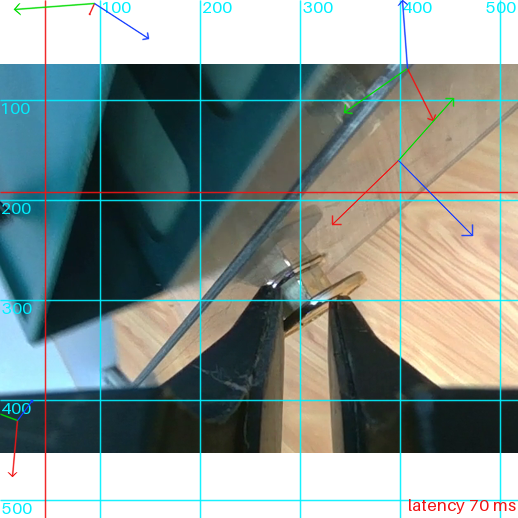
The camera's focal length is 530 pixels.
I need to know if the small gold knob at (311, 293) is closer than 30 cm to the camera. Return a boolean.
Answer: True
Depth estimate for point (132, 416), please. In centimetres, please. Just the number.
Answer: 3.5
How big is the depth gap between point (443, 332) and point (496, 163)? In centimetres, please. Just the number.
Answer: 5.3
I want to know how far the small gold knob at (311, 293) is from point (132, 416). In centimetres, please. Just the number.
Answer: 10.1
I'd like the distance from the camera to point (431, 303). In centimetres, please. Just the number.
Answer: 27.8
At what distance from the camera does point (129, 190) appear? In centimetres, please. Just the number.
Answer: 32.2
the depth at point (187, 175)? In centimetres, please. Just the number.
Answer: 26.3
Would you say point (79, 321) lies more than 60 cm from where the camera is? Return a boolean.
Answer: False
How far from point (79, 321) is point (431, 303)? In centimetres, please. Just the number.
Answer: 18.5
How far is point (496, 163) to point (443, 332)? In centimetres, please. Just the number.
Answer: 9.7
